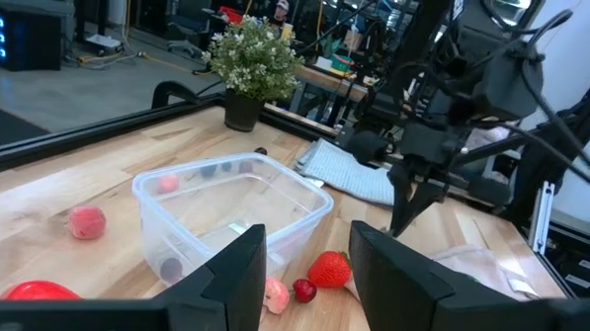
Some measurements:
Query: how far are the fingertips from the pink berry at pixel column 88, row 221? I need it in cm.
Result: Looks like 26.0 cm.
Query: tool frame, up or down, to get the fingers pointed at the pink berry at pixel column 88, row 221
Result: Move the gripper down.
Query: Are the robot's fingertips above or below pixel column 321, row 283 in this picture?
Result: In the picture, the robot's fingertips are above pixel column 321, row 283.
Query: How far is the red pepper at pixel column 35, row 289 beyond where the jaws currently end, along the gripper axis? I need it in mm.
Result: Still 60 mm.
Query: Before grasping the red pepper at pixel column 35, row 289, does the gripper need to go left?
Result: Yes
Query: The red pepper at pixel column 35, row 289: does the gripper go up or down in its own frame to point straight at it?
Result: It's down in the gripper's frame.
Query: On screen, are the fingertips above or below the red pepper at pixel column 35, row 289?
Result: In the picture, the fingertips are above the red pepper at pixel column 35, row 289.
